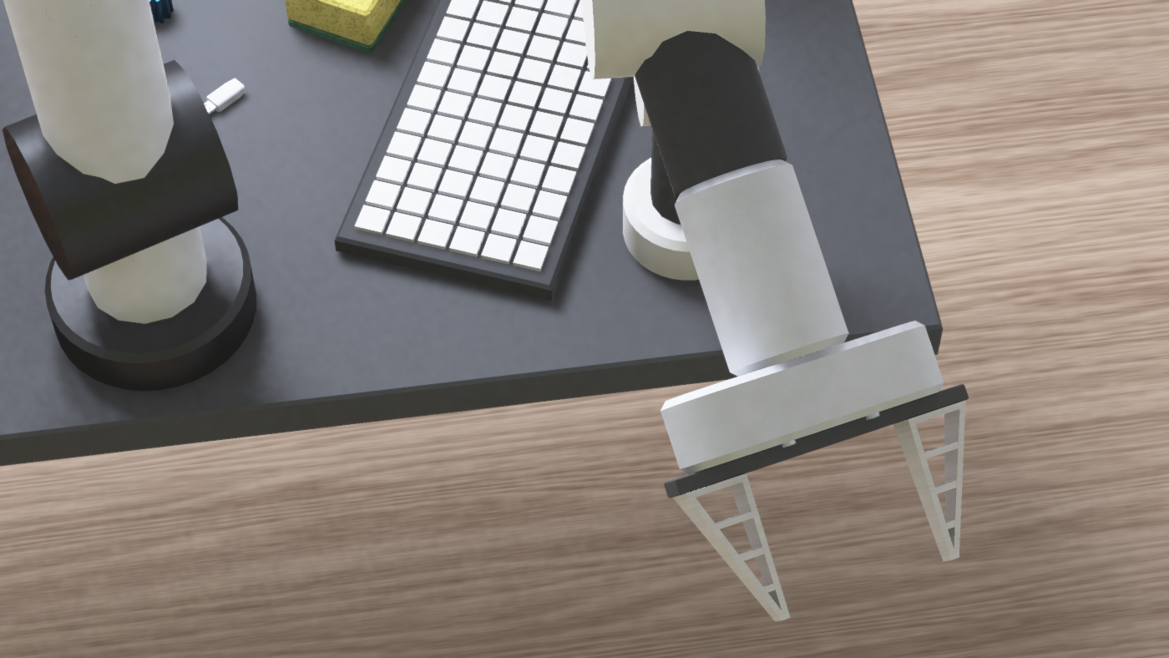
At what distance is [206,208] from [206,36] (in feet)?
0.873

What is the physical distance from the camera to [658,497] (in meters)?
2.155

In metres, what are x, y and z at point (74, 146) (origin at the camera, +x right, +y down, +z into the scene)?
(-0.254, -0.091, 1.218)

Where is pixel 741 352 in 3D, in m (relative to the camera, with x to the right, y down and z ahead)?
(0.056, 0.008, 0.868)

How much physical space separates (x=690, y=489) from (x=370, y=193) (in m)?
0.595

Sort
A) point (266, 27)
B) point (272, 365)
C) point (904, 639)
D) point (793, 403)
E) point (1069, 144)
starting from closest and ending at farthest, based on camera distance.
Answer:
point (793, 403)
point (272, 365)
point (266, 27)
point (904, 639)
point (1069, 144)

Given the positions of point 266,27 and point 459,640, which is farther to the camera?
point 459,640

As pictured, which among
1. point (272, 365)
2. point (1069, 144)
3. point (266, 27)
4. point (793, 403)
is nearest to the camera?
point (793, 403)

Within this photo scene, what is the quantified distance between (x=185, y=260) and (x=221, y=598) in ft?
2.728

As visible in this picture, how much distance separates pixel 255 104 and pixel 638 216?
0.258 m

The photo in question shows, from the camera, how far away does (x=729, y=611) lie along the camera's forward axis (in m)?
2.089

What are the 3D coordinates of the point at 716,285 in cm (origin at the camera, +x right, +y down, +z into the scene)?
(4.7, -1.6, 87.1)

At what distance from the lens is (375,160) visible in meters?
1.431

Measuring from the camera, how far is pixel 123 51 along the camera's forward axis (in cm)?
117.4

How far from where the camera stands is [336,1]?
1.473m

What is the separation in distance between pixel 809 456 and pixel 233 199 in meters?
0.997

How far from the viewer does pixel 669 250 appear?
1.373 m

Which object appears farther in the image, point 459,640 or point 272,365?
point 459,640

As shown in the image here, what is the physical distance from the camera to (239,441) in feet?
7.185

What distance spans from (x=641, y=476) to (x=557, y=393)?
0.797 metres

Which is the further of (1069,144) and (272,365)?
(1069,144)

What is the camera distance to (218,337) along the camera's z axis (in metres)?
1.340

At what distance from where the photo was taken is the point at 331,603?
2095 mm
